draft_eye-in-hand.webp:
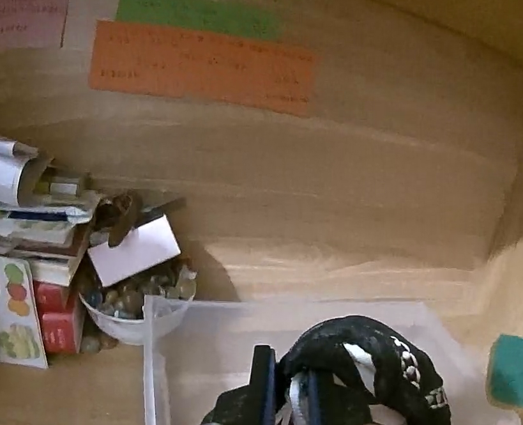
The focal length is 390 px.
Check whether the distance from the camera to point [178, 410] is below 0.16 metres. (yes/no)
no

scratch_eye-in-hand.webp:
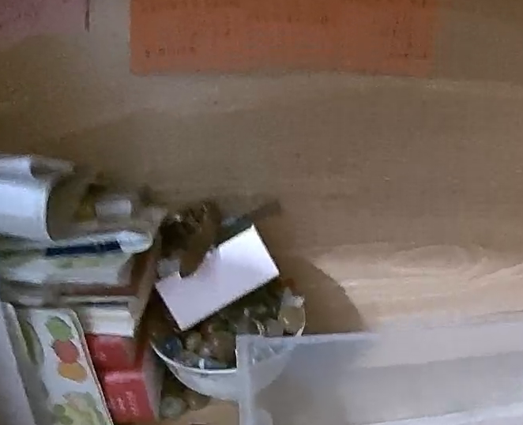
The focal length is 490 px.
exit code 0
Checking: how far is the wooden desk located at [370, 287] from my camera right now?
approx. 0.384 metres

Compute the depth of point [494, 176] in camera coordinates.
approx. 0.353 metres

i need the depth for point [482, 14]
approx. 0.305 metres

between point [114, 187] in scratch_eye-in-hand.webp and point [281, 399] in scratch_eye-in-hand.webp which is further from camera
point [114, 187] in scratch_eye-in-hand.webp

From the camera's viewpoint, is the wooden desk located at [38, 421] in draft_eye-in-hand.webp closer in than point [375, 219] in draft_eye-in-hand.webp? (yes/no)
yes

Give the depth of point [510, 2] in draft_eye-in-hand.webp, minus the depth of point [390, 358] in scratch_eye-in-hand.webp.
-0.077 metres

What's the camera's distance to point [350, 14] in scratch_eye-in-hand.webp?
approx. 0.306 metres

